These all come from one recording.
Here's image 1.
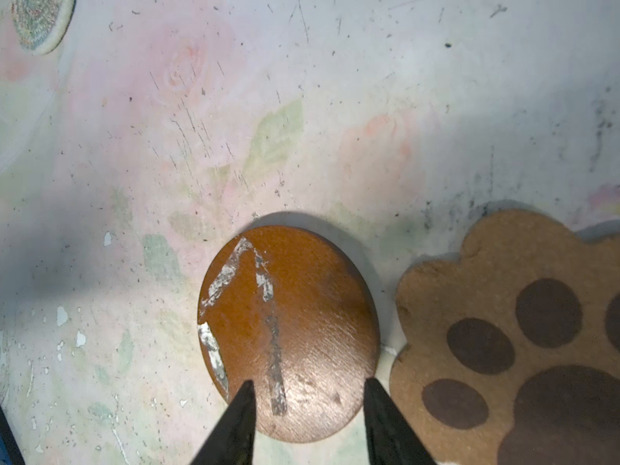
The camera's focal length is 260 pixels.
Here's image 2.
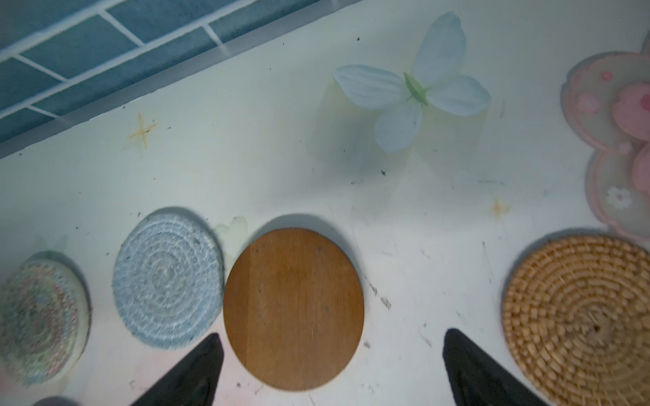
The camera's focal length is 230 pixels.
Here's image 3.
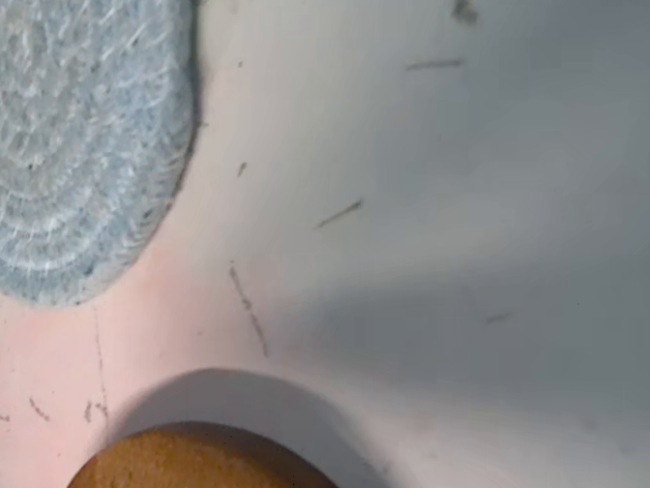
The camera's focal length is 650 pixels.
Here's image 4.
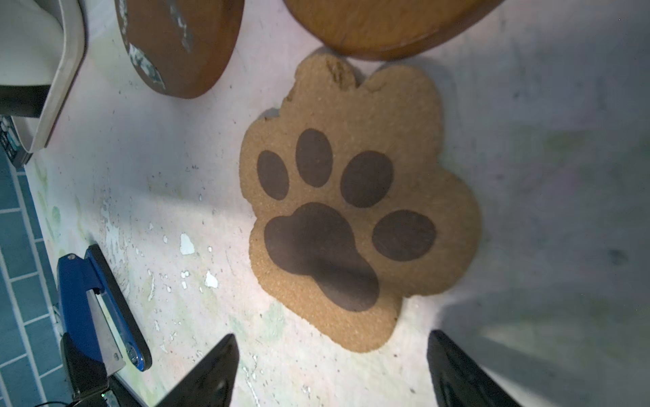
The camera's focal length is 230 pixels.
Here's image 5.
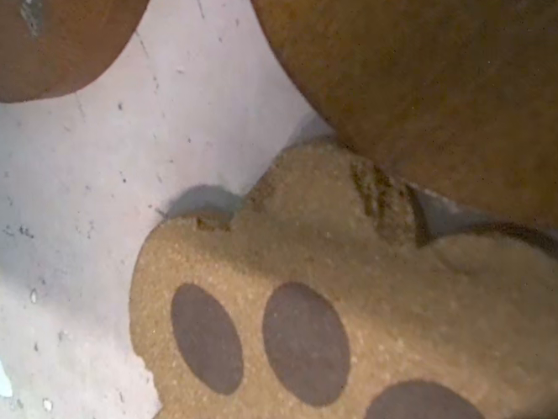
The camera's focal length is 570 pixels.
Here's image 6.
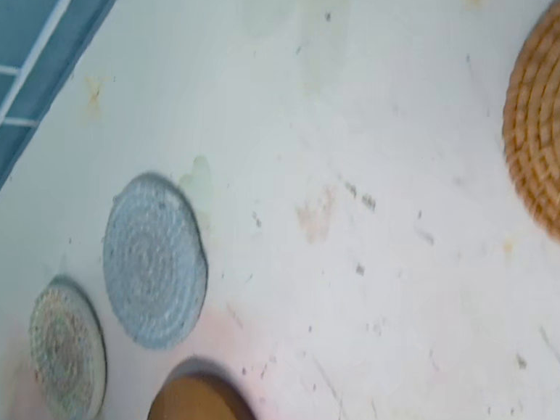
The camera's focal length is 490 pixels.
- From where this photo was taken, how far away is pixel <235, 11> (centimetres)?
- 31.4 centimeters
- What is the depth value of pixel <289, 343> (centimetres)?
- 28.6 centimeters
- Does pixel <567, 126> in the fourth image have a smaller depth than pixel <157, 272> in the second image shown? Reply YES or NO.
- YES
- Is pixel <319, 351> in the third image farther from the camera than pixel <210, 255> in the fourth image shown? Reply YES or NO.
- NO
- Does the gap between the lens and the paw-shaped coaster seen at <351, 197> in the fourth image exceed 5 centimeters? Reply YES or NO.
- YES
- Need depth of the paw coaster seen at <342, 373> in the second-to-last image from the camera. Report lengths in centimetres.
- 11.9 centimeters
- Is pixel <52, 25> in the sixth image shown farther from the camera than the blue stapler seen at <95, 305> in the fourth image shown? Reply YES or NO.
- YES
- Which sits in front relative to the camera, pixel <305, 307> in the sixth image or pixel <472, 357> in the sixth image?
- Pixel <472, 357> in the sixth image
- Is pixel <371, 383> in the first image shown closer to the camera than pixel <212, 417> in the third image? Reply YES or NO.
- YES
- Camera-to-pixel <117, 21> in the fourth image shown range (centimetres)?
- 15.3 centimeters
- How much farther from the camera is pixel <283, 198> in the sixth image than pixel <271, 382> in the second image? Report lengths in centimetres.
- 11.5 centimeters
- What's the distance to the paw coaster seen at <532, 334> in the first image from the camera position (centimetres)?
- 10.2 centimeters
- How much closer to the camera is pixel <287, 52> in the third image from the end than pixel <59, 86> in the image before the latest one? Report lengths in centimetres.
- 2.8 centimeters
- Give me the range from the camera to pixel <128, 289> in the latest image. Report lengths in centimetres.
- 39.3 centimeters
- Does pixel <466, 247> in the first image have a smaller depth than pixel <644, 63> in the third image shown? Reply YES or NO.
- NO
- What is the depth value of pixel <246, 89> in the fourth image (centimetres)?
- 12.6 centimeters
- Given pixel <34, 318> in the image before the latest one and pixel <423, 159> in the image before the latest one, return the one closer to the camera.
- Pixel <423, 159> in the image before the latest one
